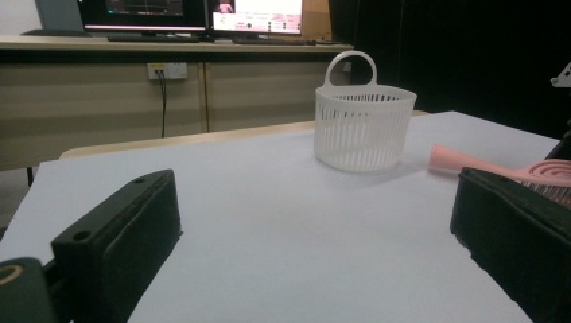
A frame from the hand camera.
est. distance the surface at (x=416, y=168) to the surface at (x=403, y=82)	132.3cm
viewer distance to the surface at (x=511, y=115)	105.9cm
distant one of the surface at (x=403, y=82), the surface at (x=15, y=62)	The surface at (x=403, y=82)
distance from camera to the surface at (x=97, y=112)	128.6cm
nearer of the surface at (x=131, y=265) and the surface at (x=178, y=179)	The surface at (x=131, y=265)
